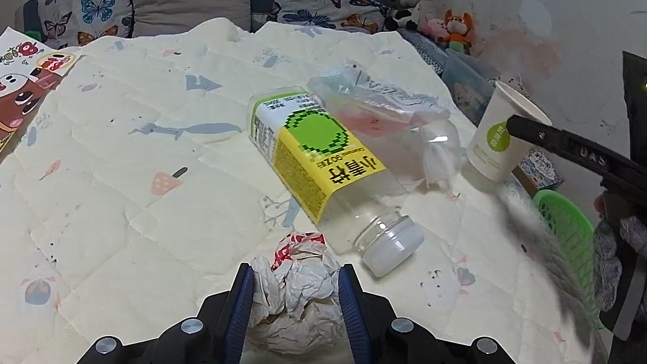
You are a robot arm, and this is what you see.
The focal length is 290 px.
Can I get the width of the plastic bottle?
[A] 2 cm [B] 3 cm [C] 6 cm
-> C
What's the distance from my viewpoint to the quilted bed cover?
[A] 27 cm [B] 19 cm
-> B
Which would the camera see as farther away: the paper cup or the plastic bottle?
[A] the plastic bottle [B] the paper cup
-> B
